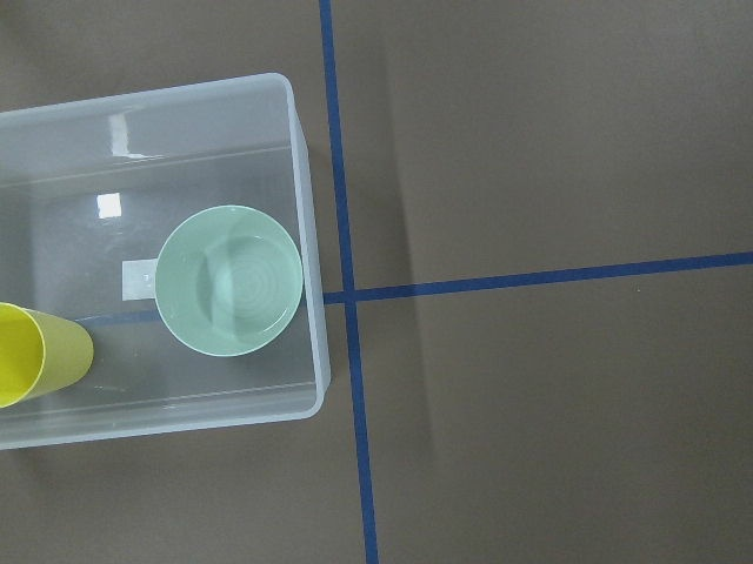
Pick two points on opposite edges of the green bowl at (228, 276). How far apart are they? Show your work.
Real span ≈ 12.1 cm
Opposite edges: (228, 206), (228, 355)
Span in pixels = 355 - 206 = 149 px
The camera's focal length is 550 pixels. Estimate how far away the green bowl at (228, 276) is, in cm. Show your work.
Depth = focal length * real span / span in pixels = 550 * 12.1 / 149 = 44.7 cm
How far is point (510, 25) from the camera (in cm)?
48.6
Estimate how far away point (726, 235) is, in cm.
45.7
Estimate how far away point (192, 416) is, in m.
0.401
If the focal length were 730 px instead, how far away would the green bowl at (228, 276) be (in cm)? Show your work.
Depth = focal length * real span / span in pixels = 730 * 12.1 / 149 = 59.3 cm
